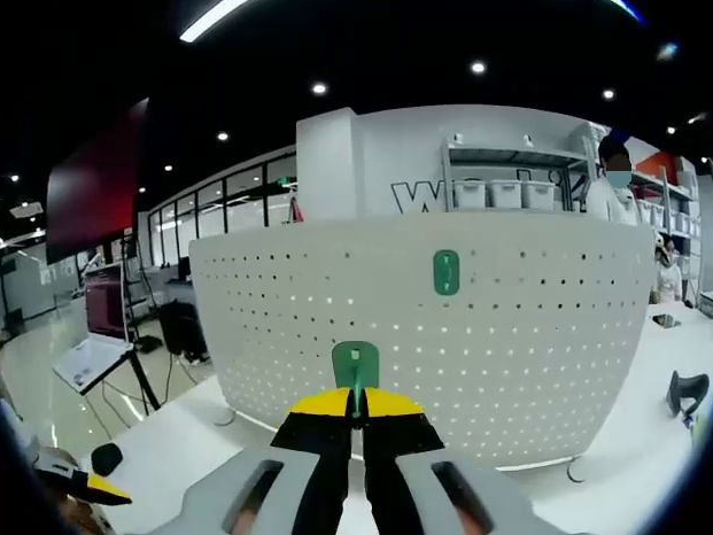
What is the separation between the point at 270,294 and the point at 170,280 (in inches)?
110.07

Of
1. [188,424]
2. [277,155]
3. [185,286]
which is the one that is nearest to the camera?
[188,424]

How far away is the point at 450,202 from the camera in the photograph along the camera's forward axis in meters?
1.825

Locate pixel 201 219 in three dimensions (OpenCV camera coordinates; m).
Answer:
(-3.304, -1.045, 4.357)

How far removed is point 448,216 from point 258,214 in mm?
4017

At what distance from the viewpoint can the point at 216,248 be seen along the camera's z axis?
33.4 centimetres

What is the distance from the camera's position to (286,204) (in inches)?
138.12

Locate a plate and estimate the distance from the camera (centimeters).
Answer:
(446, 272), 22.3 centimeters

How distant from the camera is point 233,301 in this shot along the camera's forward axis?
338mm

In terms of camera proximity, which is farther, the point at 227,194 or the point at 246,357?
the point at 227,194

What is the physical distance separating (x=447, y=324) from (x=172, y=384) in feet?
7.942

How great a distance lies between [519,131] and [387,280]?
2908 mm

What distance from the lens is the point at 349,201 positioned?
2465 mm

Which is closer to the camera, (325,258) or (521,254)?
(521,254)

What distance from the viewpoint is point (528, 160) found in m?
1.775

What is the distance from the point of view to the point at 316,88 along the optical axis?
1.925m

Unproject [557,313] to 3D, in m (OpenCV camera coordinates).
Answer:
(0.208, 0.046, 0.184)

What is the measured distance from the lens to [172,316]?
1.981 meters

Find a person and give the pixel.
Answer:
(615, 181)
